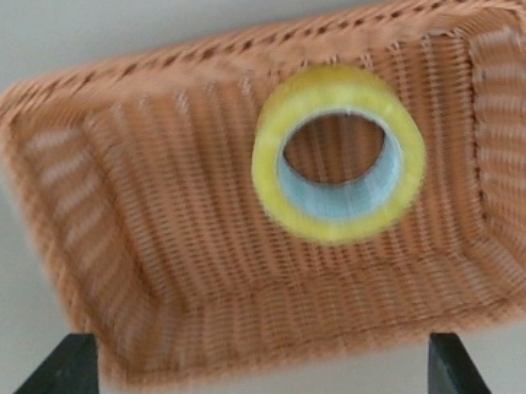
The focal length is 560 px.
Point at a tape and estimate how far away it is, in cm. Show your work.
Location: (268, 162)
Edges: (279, 85), (386, 227)
Span in pixels = sqrt((386 - 279)**2 + (227 - 85)**2) = 178 px
Actual span ~ 11.9 cm
Depth = focal length * actual span / span in pixels = 560 * 11.9 / 178 = 37.4 cm
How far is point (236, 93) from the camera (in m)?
0.391
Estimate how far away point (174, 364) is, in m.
0.415
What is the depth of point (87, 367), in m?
0.145
